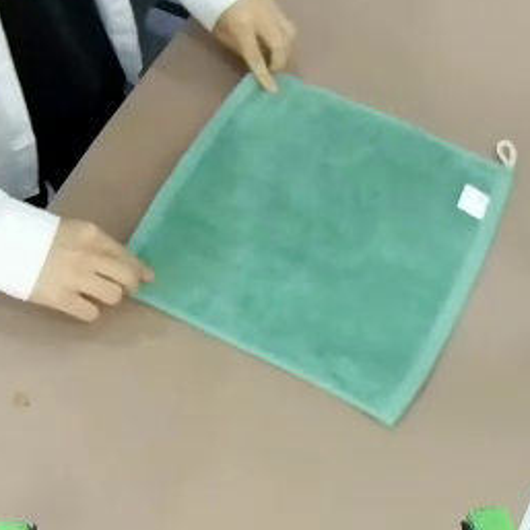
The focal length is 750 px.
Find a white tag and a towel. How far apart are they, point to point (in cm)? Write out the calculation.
White tag: pixel (475, 201), depth: about 80.5 cm
Towel: pixel (320, 234), depth: about 79.3 cm
Offset in the image plane: about 18.2 cm
Depth offset = 80.5 - 79.3 = 1.2 cm
Total distance = sqrt(offset in the image plane^2 + depth offset^2) = sqrt(18.2^2 + 1.2^2) = 18.2 cm
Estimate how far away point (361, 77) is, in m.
0.876
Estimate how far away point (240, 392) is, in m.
0.731
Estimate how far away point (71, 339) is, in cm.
75.8
